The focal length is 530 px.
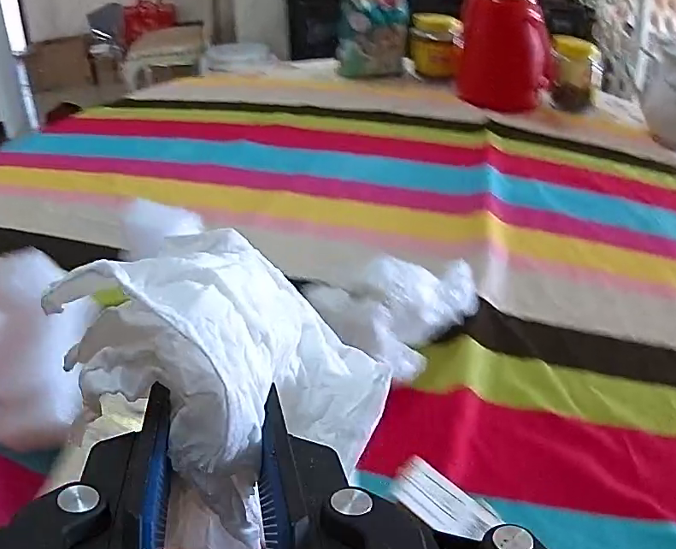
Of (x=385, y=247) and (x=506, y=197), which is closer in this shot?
(x=385, y=247)

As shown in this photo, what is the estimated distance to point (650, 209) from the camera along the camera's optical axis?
0.530 meters

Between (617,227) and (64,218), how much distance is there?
1.853 ft

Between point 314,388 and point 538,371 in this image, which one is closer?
point 314,388

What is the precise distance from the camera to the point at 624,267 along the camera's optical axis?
0.436 meters

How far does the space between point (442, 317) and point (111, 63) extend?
4048 millimetres

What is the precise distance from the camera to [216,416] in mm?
107

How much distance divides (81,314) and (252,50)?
250.8cm

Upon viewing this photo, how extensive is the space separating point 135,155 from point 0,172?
0.612 feet

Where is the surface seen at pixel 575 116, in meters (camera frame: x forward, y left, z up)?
(0.760, -0.392, 0.242)

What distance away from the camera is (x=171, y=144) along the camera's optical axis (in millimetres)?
618

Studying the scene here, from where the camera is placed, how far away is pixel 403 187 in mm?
534

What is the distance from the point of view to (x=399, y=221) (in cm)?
48.1

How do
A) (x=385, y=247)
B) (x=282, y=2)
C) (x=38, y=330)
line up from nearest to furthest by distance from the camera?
(x=38, y=330), (x=385, y=247), (x=282, y=2)

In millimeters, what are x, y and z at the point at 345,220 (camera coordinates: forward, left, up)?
(480, -8, 49)

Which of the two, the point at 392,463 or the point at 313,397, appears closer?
the point at 313,397

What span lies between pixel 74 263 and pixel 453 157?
0.426 meters

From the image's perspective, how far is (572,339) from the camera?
361 millimetres

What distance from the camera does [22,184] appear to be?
0.538 m

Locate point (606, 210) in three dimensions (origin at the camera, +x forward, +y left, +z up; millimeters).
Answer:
(518, -296, 66)

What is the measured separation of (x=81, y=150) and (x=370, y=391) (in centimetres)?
60.1

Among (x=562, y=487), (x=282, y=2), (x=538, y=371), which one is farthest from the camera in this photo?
(x=282, y=2)

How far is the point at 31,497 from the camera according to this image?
0.232m
